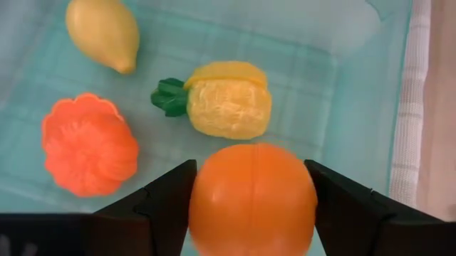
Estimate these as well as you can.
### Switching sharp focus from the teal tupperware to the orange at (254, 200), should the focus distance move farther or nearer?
nearer

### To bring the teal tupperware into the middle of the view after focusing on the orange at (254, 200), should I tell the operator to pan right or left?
right

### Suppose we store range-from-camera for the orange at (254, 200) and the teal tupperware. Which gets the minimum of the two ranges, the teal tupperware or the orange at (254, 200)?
the orange

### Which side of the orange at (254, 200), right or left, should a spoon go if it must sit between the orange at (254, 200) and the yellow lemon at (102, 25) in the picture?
left

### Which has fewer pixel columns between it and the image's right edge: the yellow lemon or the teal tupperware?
the teal tupperware

